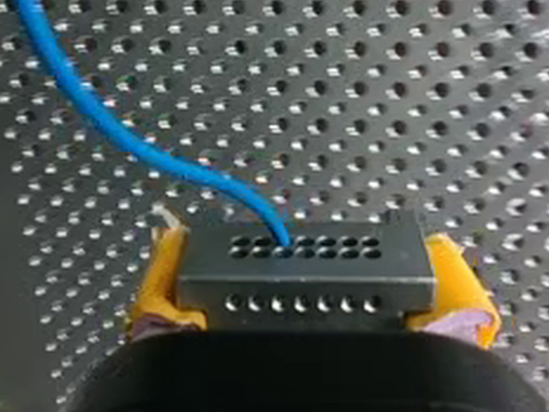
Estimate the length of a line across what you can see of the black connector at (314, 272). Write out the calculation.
Physical size ≈ 4.0 cm
Endpoints: (178, 271), (434, 274)
Apparent size = sqrt((434 - 178)^2 + (274 - 271)^2) = 256 px
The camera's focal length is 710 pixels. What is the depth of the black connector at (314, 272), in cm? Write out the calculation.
Distance = focal length * physical size / apparent size = 710 * 4.0 / 256 = 11.1 cm
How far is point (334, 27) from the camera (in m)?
0.347
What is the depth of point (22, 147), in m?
0.396
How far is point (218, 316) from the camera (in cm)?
11.5
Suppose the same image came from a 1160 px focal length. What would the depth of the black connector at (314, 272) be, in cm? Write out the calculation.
Distance = focal length * physical size / apparent size = 1160 * 4.0 / 256 = 18.1 cm
